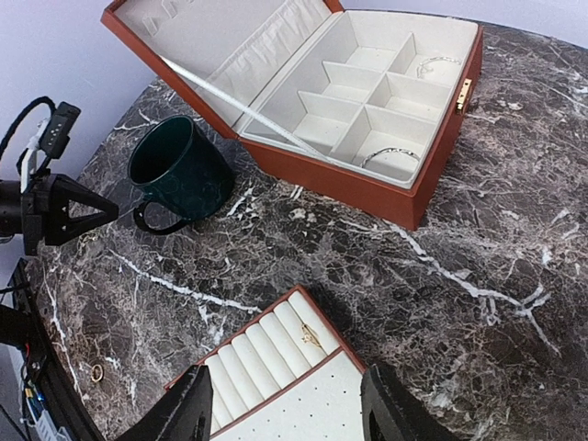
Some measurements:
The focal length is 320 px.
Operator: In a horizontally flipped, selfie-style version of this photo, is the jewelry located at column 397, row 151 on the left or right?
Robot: left
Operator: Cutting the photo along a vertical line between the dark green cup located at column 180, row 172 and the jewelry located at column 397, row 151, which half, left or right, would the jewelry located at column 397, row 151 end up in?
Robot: right
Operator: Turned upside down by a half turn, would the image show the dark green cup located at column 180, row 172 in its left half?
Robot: no
